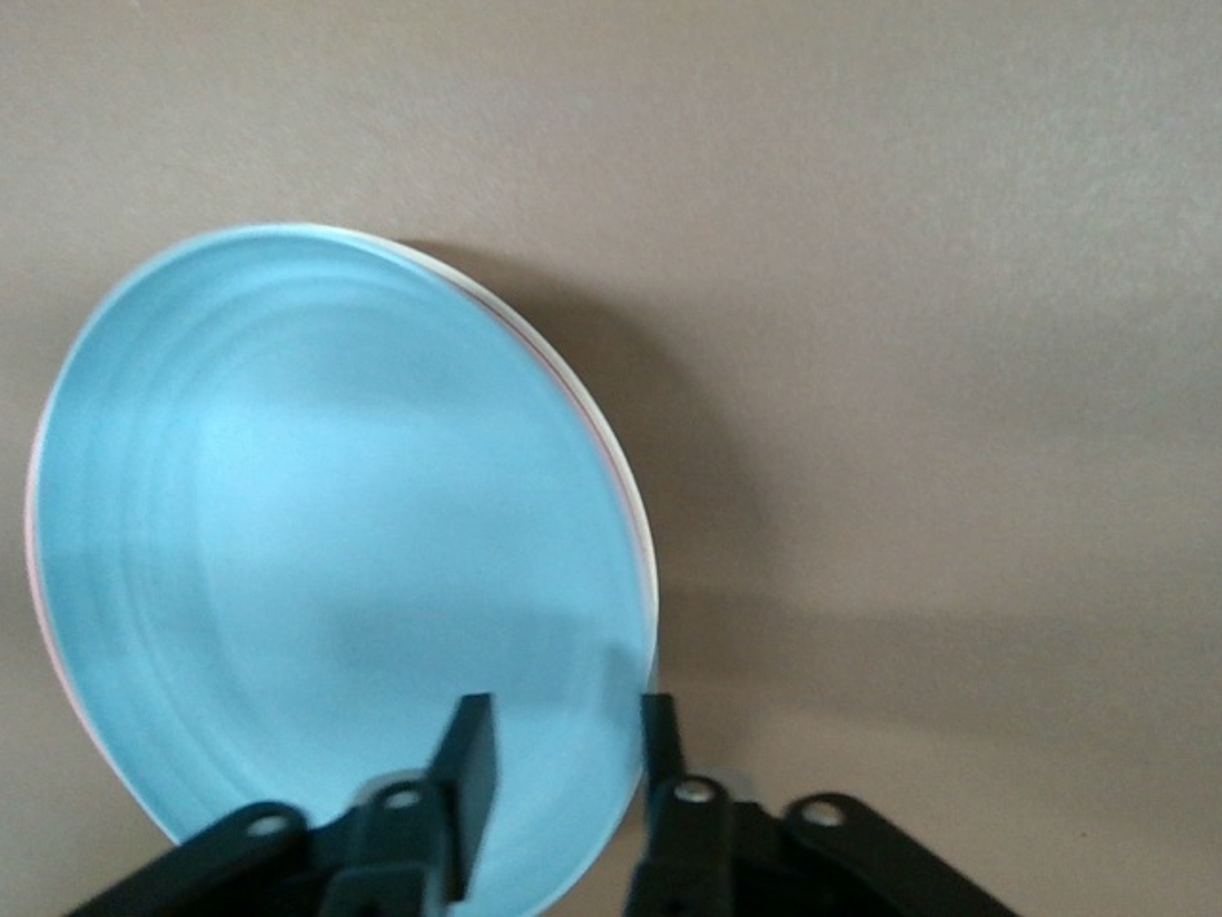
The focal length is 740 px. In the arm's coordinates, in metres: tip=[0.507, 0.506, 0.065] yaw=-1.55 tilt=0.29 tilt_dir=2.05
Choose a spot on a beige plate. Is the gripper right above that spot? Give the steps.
Beige plate: pixel (644, 545)
Going straight down, the gripper lands at: (615, 641)
Gap right in the image ≈ 0.009 m
Gap up in the image ≈ 0.030 m
Image right, in the arm's axes = (cos(yaw), sin(yaw)) = (cos(-1.55), sin(-1.55)) = (0.021, -1.000)
Image up, in the arm's axes = (-sin(yaw), cos(yaw)) = (1.000, 0.021)
Move = gap right * image right + gap up * image up = 0.009 * (0.021, -1.000) + 0.030 * (1.000, 0.021) = (0.030, -0.008) m
Target = tip + move = (0.507, 0.506) + (0.030, -0.008) = (0.537, 0.498) m
Distance to move = sqrt(0.030^2 + (-0.008)^2) = 0.031 m
Lined up (within 0.02 m)? 0.031 >= 0.02, so no
